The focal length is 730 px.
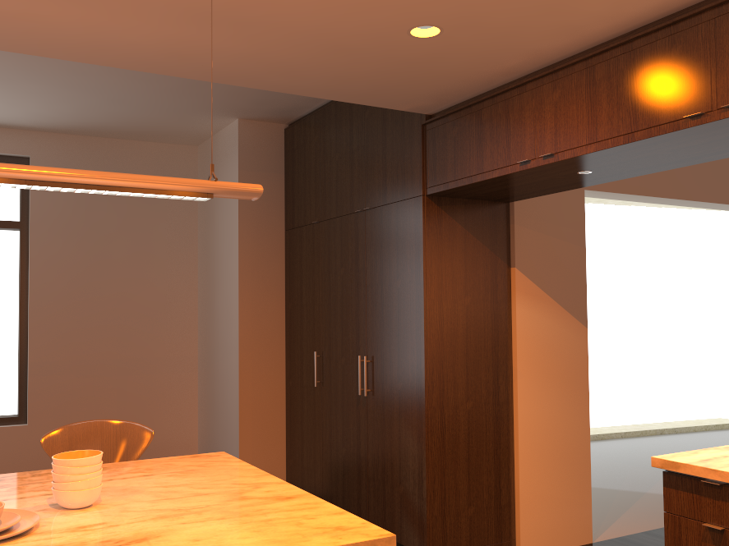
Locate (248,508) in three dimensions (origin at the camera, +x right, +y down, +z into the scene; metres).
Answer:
(-0.33, 0.67, 2.04)

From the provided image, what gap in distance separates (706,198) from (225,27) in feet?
13.0

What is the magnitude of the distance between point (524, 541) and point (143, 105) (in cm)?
393

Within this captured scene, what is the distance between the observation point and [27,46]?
302 centimetres

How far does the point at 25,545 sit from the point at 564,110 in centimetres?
267

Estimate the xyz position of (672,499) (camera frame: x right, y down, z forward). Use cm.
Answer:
(114, 84, 271)

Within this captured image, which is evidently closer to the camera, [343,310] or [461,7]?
[461,7]

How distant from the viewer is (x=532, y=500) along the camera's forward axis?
173 inches

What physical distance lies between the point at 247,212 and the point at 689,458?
382cm

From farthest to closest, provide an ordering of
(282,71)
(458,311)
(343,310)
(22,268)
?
(22,268)
(343,310)
(458,311)
(282,71)

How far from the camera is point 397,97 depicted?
3.82m

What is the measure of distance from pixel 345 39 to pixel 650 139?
1281 millimetres

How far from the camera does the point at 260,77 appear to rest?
3.47 metres

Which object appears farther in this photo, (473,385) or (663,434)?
(663,434)

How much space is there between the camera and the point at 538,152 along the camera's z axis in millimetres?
3387

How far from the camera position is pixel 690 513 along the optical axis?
265 centimetres

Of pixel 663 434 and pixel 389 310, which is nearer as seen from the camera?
pixel 389 310

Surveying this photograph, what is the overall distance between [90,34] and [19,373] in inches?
152

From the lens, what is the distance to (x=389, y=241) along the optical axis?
14.6ft

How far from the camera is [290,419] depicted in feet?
18.6

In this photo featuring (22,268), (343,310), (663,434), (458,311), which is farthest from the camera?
(663,434)

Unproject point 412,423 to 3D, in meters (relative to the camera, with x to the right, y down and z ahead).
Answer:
(0.27, 0.87, 4.20)

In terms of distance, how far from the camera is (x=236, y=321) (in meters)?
5.64
